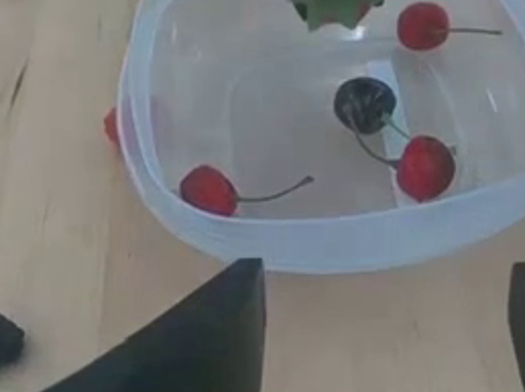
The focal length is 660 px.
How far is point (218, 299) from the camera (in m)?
0.09
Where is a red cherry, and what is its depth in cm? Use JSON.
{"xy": [426, 29], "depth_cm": 30.9}
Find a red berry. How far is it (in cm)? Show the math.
Position in the image: (426, 169)
Endpoints: (401, 157), (450, 181)
Size in pixels = √((450 − 401)² + (181 − 157)²) = 55 px
True size ≈ 2.2 cm
Depth = focal length × true size ÷ size in pixels = 660 × 2.2 ÷ 55 = 26.4 cm
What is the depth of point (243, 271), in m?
0.10
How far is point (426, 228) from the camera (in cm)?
22.1
